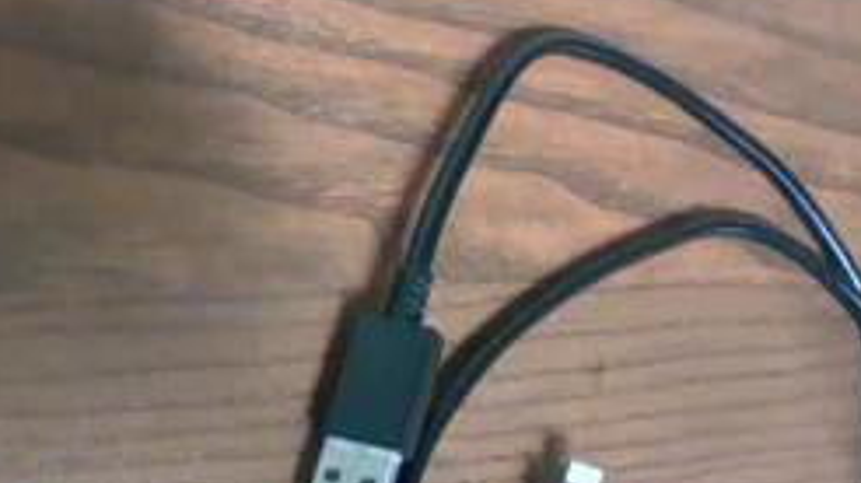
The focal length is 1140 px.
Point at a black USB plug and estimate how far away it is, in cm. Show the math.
Position in the image: (376, 404)
Endpoints: (327, 403), (417, 433)
Size in the image = √((417 - 327)² + (433 - 403)²) = 95 px
Real size ≈ 1.5 cm
Depth = focal length · real size / size in the image = 1140 · 1.5 / 95 = 18.0 cm
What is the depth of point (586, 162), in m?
0.222
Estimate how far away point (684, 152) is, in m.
0.237
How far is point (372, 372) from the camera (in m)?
0.182
